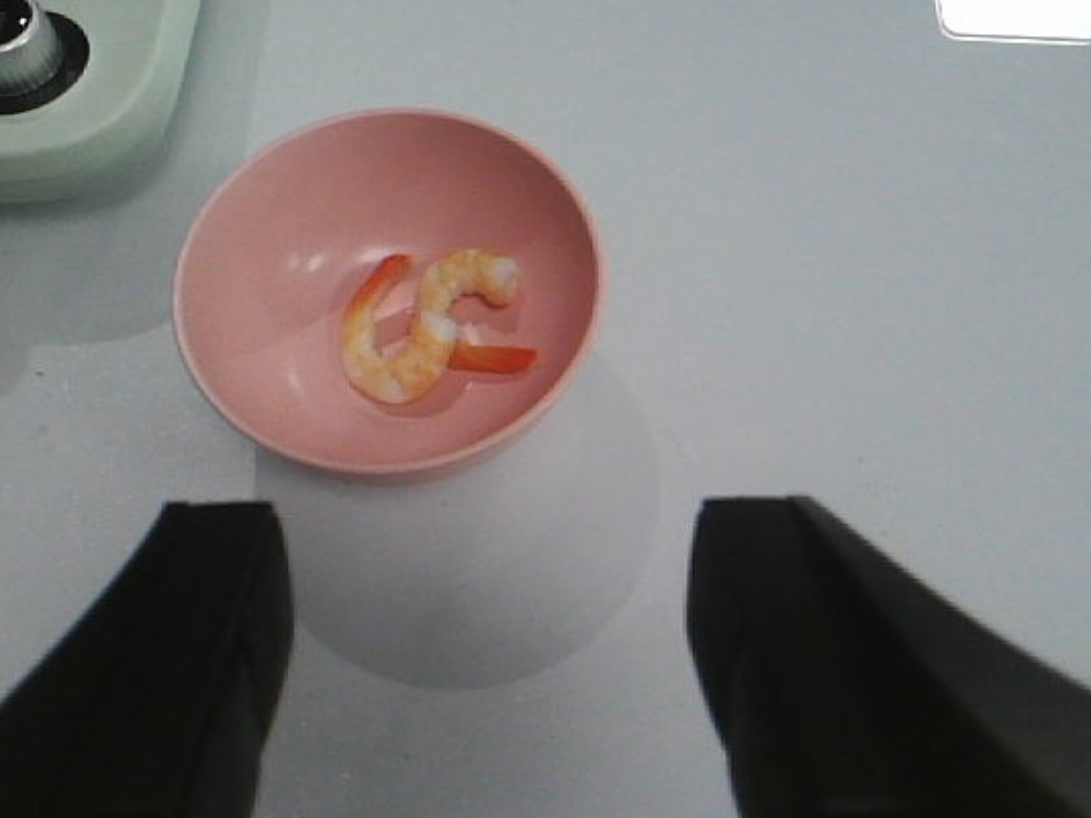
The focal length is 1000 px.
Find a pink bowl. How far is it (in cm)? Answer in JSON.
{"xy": [356, 189], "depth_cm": 36.0}
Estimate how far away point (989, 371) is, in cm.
35.7
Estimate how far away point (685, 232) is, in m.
0.392
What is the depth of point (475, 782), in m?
0.294
